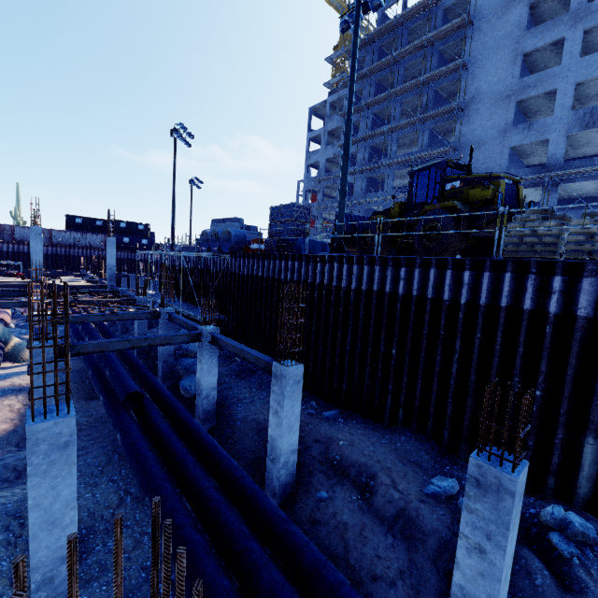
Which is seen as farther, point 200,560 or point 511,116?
point 511,116

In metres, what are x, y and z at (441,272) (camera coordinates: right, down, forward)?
(4.41, -0.82, 9.25)

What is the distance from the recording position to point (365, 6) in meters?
13.0

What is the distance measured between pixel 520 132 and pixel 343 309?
28171mm

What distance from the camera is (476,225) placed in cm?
1059

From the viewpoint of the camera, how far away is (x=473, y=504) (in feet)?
14.7

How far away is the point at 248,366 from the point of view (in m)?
16.5

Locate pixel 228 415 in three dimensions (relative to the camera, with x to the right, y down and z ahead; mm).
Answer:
(-2953, 4869, 12516)

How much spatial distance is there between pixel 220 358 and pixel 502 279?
15496mm

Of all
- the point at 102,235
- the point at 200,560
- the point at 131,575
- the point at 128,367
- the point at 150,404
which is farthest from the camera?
the point at 102,235

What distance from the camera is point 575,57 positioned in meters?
24.2

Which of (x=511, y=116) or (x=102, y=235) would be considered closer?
(x=511, y=116)

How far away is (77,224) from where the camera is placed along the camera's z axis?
49812 millimetres

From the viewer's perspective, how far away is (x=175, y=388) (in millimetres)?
15156

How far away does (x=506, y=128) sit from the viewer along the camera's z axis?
27750 millimetres

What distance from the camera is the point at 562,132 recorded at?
2484 centimetres

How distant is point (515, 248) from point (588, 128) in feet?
83.7

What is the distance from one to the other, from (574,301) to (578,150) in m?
32.9

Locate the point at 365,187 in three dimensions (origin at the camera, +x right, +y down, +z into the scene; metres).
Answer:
(8.87, -14.82, 39.69)

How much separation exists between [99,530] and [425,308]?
11.3 meters

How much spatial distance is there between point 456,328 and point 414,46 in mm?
38370

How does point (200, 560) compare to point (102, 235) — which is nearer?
point (200, 560)

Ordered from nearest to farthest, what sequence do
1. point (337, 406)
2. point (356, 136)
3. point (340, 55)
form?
point (337, 406) → point (356, 136) → point (340, 55)
